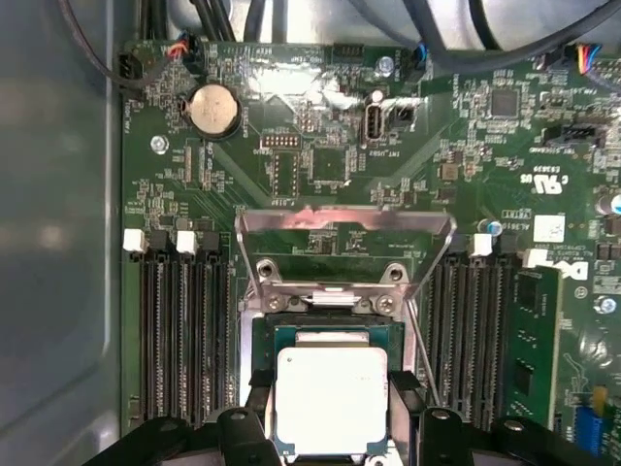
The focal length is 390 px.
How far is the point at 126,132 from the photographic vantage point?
0.538ft

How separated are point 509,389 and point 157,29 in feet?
0.735

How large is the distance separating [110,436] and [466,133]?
0.204 meters

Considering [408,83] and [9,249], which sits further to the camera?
[408,83]

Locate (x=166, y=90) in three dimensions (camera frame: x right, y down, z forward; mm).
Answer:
(-62, -63, 163)

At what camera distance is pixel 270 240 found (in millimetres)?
167

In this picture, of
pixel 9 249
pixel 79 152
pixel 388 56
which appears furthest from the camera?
pixel 388 56

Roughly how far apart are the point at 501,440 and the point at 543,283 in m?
0.068

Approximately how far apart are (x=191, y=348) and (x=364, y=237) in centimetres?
8.9

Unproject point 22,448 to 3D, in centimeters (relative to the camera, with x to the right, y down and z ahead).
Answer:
(-8.7, 6.4, 11.5)

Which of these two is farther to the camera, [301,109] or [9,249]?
[301,109]

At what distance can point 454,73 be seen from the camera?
0.164 metres

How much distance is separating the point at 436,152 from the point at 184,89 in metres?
0.111

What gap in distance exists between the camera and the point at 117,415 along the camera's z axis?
0.557 feet

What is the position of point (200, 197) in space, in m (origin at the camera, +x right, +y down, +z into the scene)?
(-0.048, -0.017, 0.166)

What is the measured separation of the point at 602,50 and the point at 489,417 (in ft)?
0.568

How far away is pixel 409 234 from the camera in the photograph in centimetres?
16.7

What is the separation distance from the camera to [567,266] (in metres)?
0.168

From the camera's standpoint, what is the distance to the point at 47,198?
0.402ft

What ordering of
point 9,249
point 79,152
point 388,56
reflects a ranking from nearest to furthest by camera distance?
point 9,249 < point 79,152 < point 388,56

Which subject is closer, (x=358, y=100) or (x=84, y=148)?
(x=84, y=148)

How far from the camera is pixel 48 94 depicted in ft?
0.398

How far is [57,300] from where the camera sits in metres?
0.130
